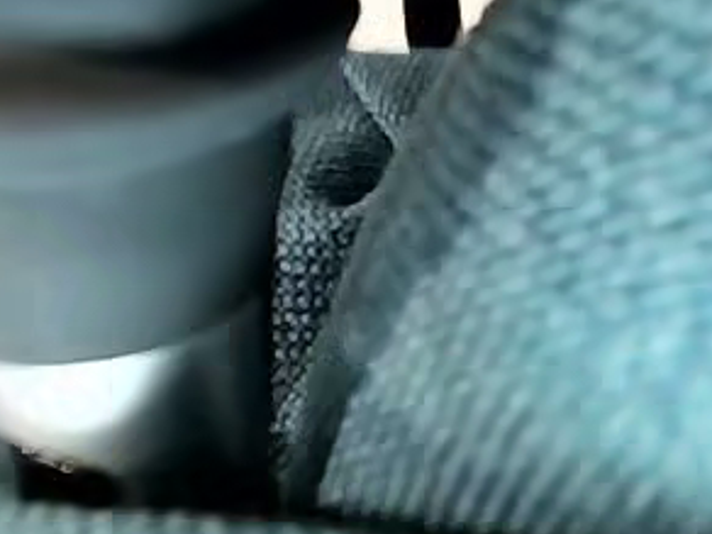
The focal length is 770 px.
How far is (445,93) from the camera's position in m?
0.061

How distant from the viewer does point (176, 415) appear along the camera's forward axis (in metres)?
0.070

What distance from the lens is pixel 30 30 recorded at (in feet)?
0.161

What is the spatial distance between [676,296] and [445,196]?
0.061ft

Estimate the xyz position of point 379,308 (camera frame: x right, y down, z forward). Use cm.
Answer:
(0.2, 0.3, 6.4)

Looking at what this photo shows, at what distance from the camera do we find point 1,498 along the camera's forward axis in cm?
6.6

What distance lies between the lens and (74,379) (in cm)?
6.4

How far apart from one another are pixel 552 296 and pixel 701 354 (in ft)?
0.037

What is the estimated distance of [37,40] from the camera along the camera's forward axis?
50mm

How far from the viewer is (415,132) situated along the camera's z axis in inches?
2.50

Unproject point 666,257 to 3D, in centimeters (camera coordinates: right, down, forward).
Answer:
(2.3, -0.1, 5.5)

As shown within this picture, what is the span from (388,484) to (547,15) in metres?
0.039

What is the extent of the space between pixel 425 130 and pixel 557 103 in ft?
0.038

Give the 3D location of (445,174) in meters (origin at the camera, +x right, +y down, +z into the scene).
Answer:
(0.007, -0.007, 0.060)

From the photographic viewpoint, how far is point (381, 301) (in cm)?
6.4

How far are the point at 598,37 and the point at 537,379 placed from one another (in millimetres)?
26

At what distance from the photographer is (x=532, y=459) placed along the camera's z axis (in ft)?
0.201
